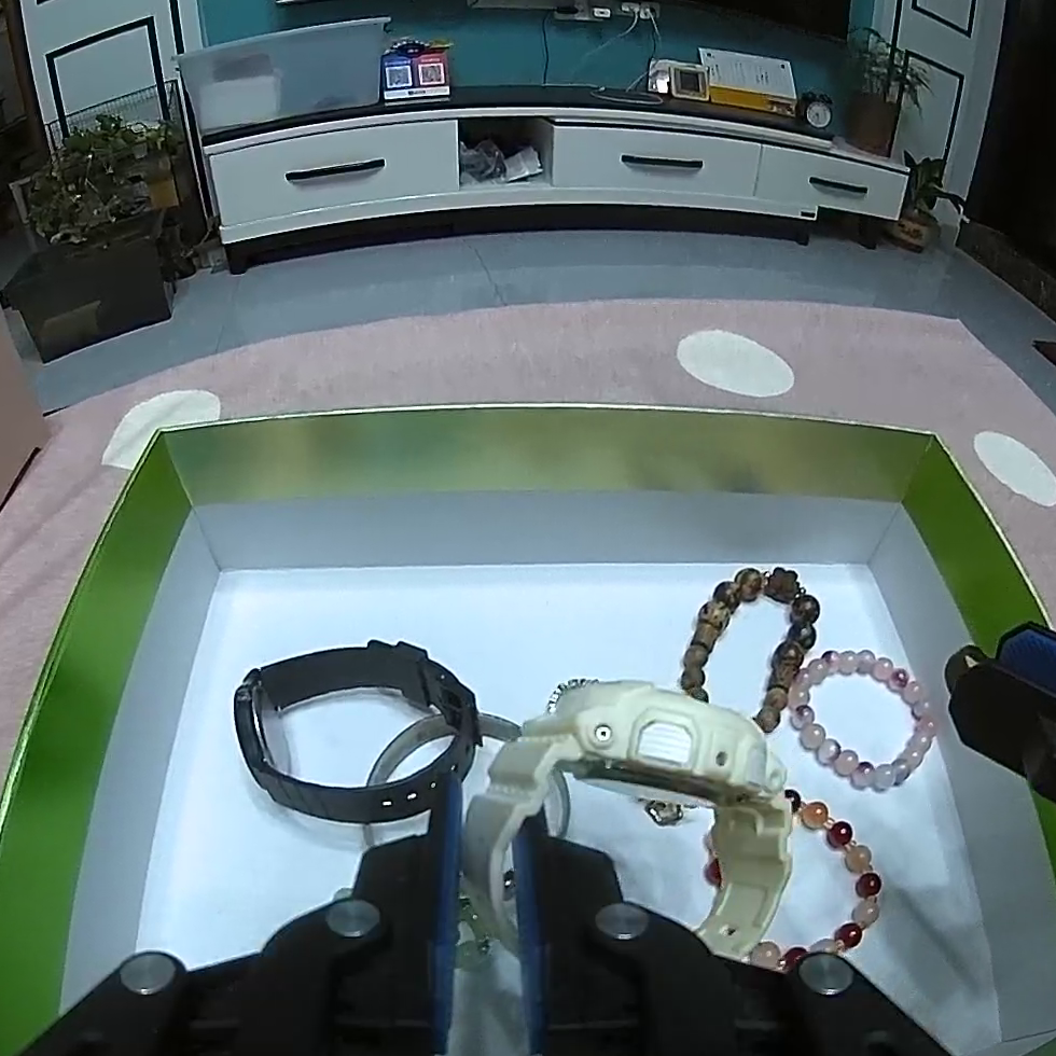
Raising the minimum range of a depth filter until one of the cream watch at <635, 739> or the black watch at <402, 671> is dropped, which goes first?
The cream watch.
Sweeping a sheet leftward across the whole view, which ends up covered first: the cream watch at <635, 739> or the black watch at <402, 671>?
The cream watch.
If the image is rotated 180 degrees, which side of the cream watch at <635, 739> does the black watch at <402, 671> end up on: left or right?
Right.
